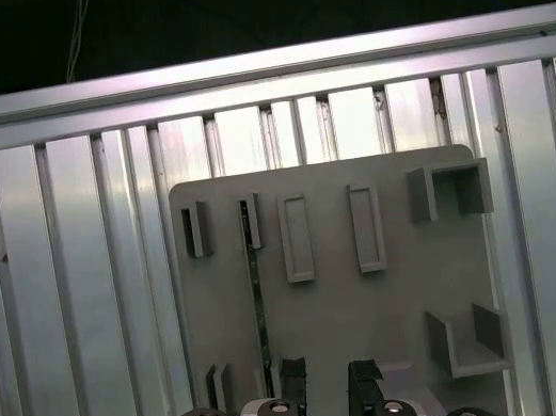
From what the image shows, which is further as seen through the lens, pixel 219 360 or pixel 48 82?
pixel 48 82

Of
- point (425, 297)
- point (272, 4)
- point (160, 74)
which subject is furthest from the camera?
point (272, 4)

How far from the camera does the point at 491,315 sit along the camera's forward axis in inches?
9.81

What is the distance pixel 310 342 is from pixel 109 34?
1106mm

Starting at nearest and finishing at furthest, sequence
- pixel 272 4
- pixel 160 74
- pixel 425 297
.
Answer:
pixel 425 297, pixel 160 74, pixel 272 4

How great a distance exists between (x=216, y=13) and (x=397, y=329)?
1044 millimetres

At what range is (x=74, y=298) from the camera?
30.0 centimetres

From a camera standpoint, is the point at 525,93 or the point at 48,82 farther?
the point at 48,82

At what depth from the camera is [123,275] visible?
0.981 ft

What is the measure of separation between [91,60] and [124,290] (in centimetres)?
101.4

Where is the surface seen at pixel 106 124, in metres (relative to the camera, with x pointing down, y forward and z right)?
(-0.058, 0.299, -0.119)

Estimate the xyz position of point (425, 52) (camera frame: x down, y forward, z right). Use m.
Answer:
(-0.108, 0.288, 0.102)

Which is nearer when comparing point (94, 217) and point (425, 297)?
point (425, 297)

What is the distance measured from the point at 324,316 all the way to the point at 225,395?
0.081 m

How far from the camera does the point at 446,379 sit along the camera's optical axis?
276 millimetres

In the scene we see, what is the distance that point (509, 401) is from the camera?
0.279 metres

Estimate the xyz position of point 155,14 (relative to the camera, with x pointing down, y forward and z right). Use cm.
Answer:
(-50.4, 112.0, -31.8)

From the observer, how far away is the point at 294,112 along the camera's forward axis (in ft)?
0.963

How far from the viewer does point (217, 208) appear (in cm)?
28.6

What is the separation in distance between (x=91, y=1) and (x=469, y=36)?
1.135 metres

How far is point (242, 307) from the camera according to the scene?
0.284m

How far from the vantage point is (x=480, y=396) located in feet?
0.899

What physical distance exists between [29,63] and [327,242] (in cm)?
117.0
